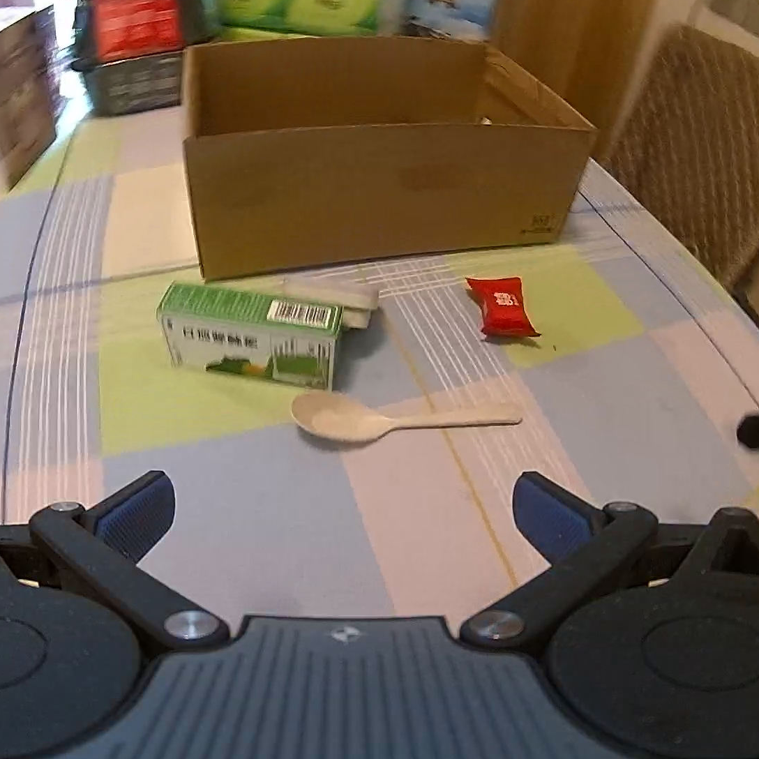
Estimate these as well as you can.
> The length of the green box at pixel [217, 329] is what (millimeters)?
Around 115 millimeters
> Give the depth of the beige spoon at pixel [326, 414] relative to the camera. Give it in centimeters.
Around 32.5 centimeters
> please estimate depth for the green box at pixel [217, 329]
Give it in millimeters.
Around 316 millimeters
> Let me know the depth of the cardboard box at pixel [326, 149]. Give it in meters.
Around 0.341 meters
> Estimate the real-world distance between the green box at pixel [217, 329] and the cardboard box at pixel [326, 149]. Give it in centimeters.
Around 14.4 centimeters
